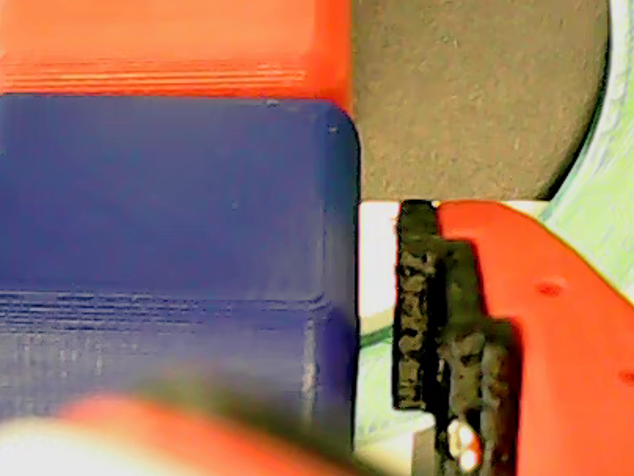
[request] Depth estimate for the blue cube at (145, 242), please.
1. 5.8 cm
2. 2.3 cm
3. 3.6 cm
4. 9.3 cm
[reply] 1
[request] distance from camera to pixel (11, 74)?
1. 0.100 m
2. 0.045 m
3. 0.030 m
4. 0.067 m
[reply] 4
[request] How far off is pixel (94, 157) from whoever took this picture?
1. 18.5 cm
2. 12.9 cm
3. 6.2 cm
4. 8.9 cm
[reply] 3
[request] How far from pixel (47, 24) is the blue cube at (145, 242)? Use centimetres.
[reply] 2.0 cm.
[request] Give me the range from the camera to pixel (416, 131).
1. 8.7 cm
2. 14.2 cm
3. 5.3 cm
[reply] 1
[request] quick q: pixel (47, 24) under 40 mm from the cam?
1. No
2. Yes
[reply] 1
